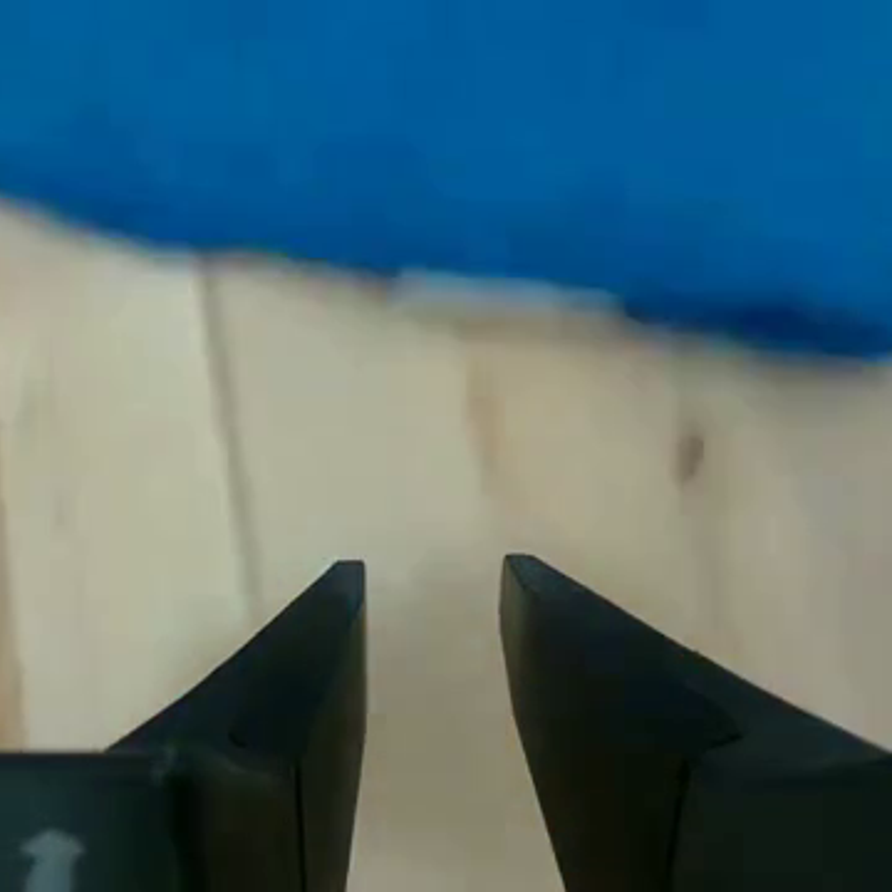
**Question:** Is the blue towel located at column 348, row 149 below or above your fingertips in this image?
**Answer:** Above

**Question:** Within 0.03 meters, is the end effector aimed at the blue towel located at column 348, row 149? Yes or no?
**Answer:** No

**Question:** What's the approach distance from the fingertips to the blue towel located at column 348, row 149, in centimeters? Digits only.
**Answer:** 6.0

